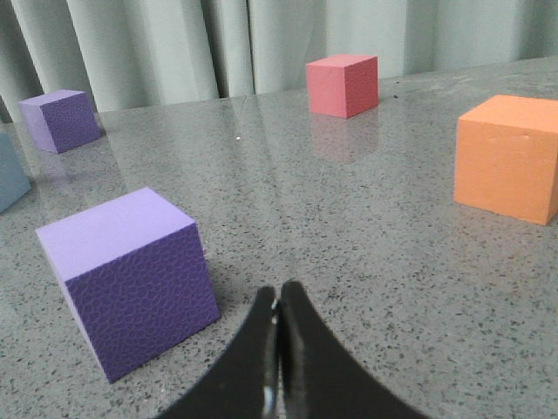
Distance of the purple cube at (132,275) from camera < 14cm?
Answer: Nope.
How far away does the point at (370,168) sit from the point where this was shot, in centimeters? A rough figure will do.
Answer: Depth: 38cm.
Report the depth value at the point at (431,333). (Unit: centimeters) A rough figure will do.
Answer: I'd say 21cm.
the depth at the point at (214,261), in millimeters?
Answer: Somewhere near 279mm.
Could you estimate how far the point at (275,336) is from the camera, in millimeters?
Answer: Depth: 87mm.
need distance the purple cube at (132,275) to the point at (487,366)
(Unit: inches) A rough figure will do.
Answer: Roughly 6in in a straight line.
